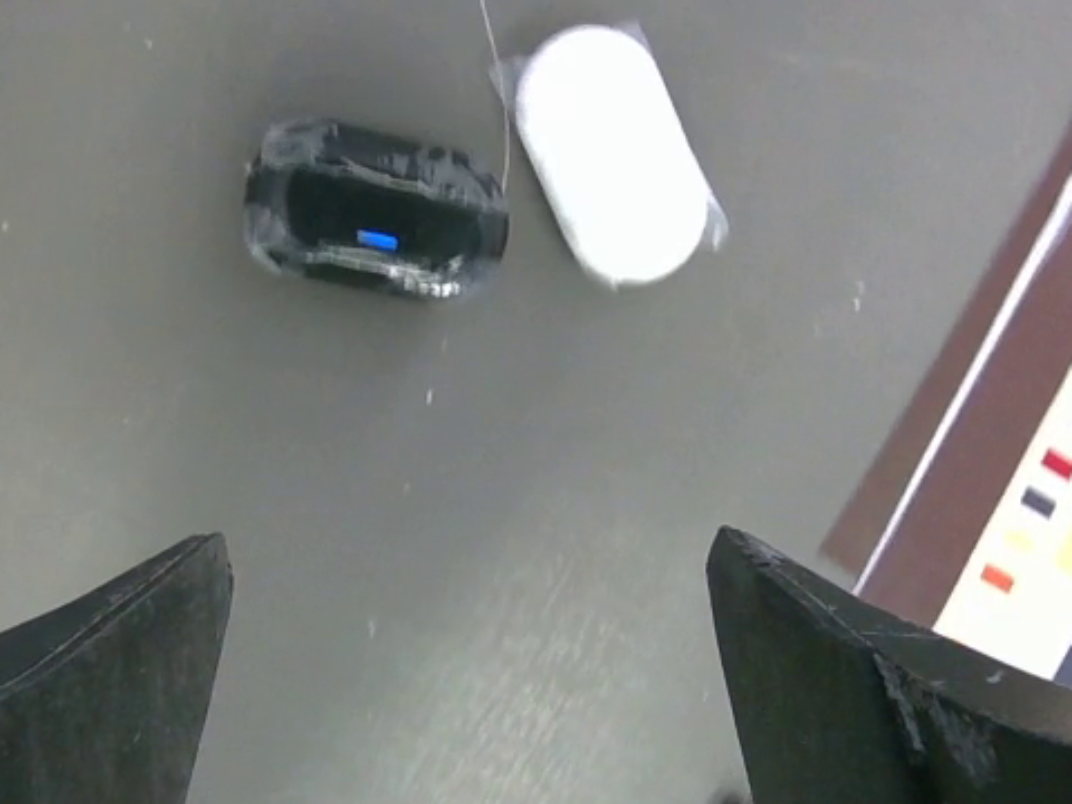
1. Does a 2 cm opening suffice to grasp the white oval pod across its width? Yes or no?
no
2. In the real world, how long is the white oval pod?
6.8 cm
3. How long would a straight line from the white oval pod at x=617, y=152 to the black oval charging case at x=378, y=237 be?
6.5 cm
